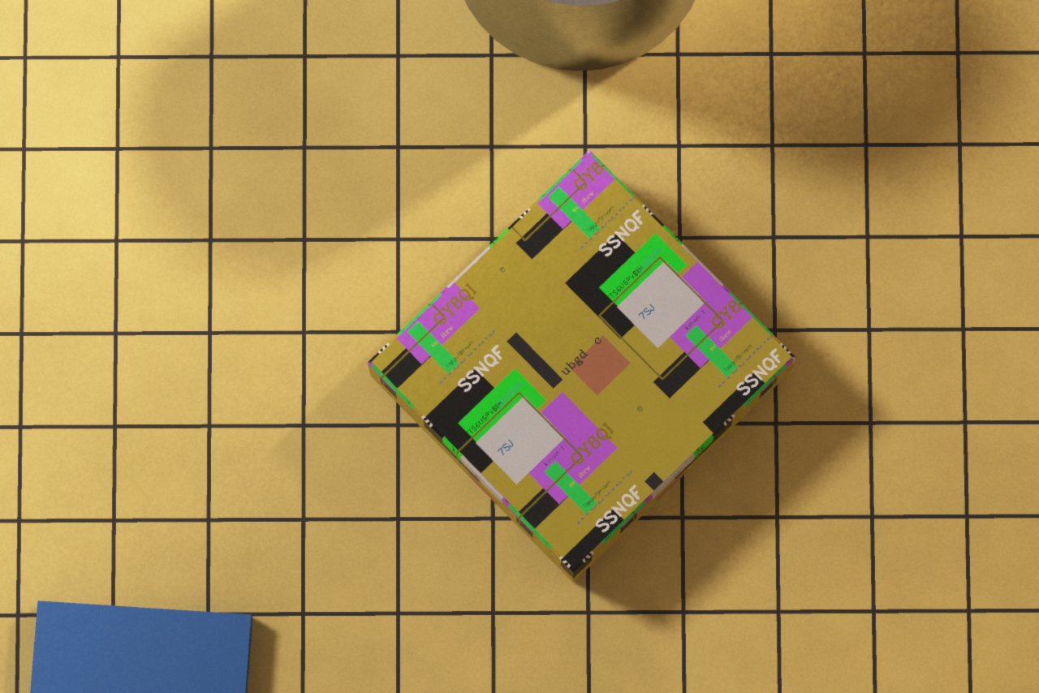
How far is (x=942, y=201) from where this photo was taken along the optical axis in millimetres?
1298

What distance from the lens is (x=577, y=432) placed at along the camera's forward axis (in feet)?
4.139

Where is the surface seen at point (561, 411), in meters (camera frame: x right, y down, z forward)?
(0.011, 0.018, 1.262)

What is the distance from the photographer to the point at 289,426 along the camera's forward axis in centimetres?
128.9

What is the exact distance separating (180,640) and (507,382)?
116 mm

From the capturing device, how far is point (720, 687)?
1277 mm

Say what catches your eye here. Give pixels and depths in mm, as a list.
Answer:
- box (581,365): 1264 mm

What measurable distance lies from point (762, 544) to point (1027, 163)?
13.2cm

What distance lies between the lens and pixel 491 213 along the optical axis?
4.260ft

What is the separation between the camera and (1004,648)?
50.34 inches

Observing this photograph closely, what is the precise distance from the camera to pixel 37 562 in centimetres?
128.4

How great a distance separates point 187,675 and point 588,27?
0.210 metres

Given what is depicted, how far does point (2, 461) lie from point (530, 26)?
0.192m

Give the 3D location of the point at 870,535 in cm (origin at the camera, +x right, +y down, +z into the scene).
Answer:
(9.8, 5.3, 128.4)

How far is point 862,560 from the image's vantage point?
4.208 feet
